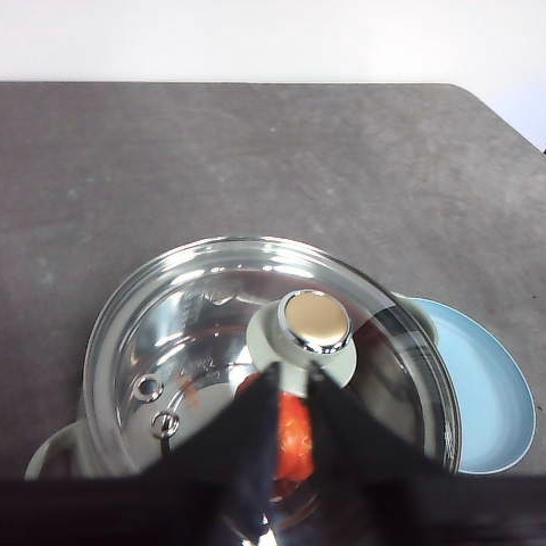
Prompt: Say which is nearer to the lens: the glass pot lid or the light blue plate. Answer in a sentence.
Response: Checking the glass pot lid against the light blue plate, the one with less depth is the glass pot lid.

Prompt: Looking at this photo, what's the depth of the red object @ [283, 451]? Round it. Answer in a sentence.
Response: In this image, the depth of the red object @ [283, 451] is roughly 34cm.

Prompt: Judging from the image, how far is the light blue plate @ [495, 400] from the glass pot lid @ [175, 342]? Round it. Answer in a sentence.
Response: As the crow flies, the light blue plate @ [495, 400] to the glass pot lid @ [175, 342] is 35cm.

